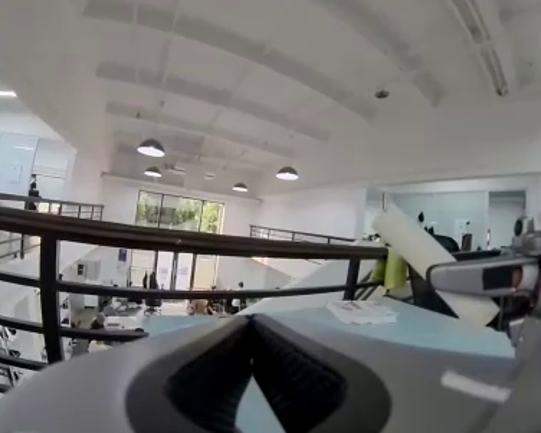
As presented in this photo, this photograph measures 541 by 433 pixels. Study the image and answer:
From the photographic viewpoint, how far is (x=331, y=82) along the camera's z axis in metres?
3.203

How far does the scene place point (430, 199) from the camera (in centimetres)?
416.5

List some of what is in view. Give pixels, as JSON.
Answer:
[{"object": "case", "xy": [433, 258]}]

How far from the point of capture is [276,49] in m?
2.641

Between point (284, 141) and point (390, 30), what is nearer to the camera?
point (390, 30)

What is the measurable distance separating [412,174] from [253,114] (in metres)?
3.179

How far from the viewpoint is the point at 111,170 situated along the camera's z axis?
15.693 feet

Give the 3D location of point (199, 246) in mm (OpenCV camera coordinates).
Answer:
(-246, 107, 716)

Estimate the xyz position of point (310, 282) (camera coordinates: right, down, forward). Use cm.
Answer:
(46.9, 77.0, 246.8)

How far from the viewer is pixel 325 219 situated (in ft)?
16.384

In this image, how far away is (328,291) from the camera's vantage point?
1.054 meters

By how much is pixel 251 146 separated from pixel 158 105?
2.360 metres

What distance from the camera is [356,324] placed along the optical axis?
2.346 feet

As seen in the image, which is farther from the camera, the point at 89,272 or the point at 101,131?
the point at 89,272

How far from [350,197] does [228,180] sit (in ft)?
11.492

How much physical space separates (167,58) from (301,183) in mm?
4059

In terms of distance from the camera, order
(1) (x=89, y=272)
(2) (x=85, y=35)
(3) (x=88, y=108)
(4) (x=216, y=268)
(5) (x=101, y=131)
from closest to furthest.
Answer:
(2) (x=85, y=35), (3) (x=88, y=108), (5) (x=101, y=131), (1) (x=89, y=272), (4) (x=216, y=268)

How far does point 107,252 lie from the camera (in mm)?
4926
